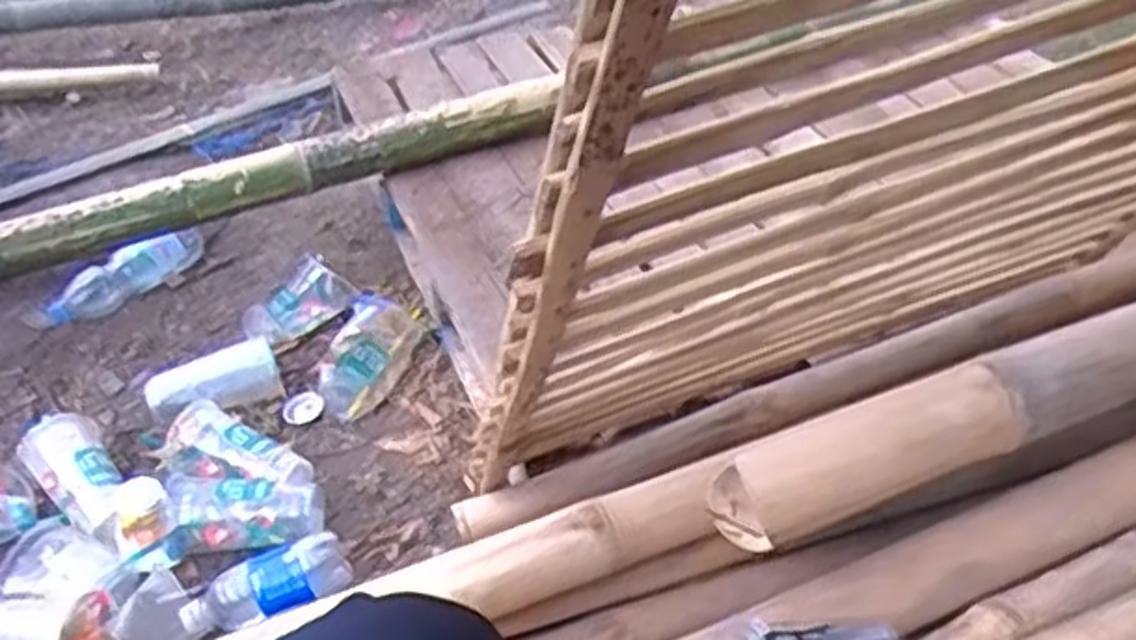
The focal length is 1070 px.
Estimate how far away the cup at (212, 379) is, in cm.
126.4
